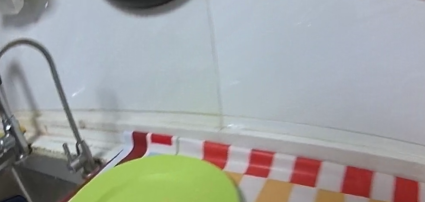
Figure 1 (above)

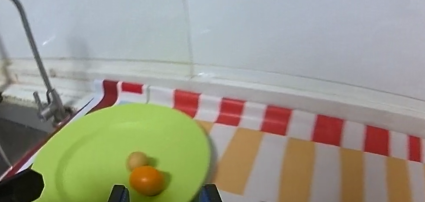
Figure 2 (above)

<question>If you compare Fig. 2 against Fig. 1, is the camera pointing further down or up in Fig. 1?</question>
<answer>Up</answer>
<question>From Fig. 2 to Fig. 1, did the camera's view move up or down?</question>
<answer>Up</answer>
